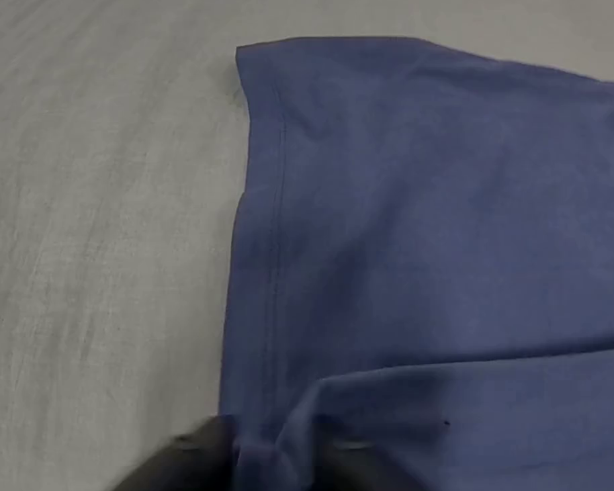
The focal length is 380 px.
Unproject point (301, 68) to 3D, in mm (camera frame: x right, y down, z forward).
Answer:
(-1, -99, 198)

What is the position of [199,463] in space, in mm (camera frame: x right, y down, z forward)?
(-28, 60, 90)

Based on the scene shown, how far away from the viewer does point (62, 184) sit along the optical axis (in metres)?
0.17

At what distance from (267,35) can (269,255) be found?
169 millimetres

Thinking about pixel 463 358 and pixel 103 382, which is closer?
pixel 103 382

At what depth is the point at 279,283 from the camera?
0.524ft

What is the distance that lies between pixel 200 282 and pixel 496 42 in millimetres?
281

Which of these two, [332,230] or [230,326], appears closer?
[230,326]

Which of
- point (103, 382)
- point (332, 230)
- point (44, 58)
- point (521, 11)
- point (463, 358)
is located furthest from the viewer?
point (521, 11)

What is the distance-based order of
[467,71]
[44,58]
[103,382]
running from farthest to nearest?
[44,58] > [467,71] > [103,382]

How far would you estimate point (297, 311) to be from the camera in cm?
15.9

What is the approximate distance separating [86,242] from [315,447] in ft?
0.42

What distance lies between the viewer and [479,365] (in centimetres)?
14.8

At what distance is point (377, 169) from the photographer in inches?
7.66

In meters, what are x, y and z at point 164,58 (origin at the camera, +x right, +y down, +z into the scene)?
(-0.094, -0.128, 0.226)

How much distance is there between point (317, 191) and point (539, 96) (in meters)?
0.17

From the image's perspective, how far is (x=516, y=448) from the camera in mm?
133

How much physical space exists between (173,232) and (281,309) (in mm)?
56

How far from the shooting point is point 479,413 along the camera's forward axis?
13.9cm

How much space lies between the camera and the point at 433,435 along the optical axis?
13.6 cm

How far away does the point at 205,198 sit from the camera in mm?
165

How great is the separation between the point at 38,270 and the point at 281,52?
175mm
